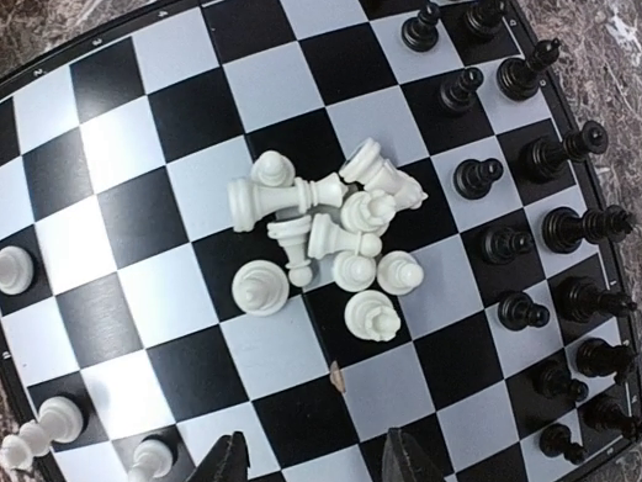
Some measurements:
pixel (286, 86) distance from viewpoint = 15.6 centimeters
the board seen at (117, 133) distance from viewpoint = 15.1 centimeters
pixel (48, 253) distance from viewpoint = 14.7 centimeters
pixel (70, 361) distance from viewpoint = 14.5 centimeters
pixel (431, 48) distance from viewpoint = 16.1 centimeters
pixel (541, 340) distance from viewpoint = 15.7 centimeters
